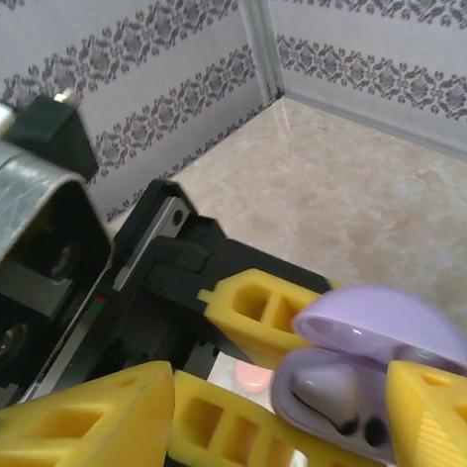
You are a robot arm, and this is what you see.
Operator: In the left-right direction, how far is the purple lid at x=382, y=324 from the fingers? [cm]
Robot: 2.4 centimeters to the right.
